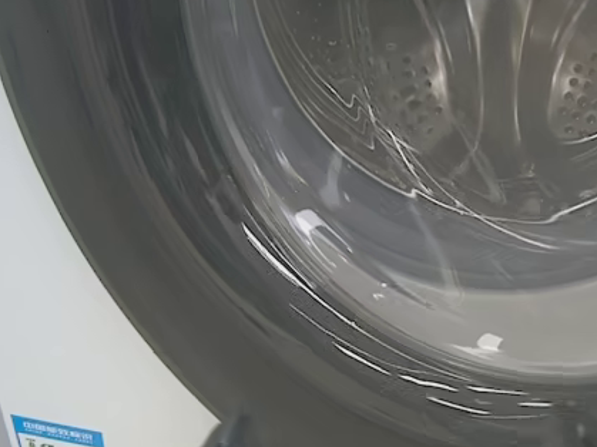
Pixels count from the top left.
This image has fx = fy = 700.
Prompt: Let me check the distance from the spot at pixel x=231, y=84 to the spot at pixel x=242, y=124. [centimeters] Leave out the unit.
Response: 2.1

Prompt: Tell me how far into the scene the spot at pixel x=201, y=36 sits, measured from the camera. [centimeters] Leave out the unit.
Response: 36.5

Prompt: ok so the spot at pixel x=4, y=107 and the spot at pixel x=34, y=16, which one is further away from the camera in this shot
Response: spot at pixel x=4, y=107

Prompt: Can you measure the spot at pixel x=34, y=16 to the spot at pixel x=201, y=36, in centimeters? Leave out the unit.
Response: 7.2

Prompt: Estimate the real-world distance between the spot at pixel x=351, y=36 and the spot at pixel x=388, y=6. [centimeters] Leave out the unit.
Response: 2.4

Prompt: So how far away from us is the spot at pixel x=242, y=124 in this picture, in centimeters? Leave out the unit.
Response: 38.6

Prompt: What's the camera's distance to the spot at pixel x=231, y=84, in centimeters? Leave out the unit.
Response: 37.9

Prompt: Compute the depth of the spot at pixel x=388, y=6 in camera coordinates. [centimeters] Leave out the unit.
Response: 37.5

